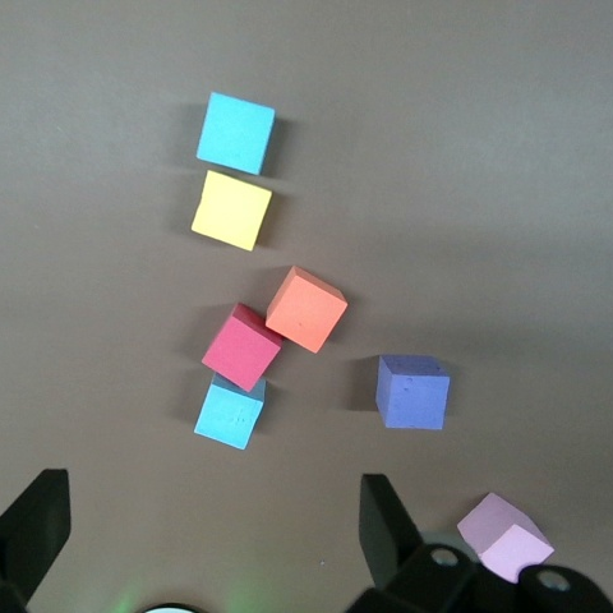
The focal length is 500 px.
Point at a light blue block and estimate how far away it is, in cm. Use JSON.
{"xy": [238, 127], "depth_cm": 44.9}
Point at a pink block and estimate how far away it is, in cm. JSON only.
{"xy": [244, 348], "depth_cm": 50.6}
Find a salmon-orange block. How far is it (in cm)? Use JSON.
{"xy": [307, 309], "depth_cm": 48.9}
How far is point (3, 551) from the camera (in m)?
0.113
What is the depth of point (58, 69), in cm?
49.9
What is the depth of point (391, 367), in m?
0.528
